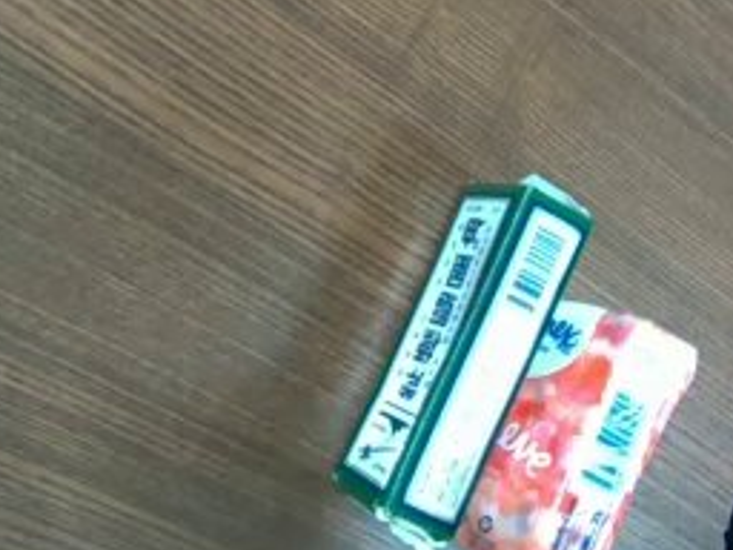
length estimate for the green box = 0.096 m.
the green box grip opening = 0.034 m.
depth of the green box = 0.244 m.
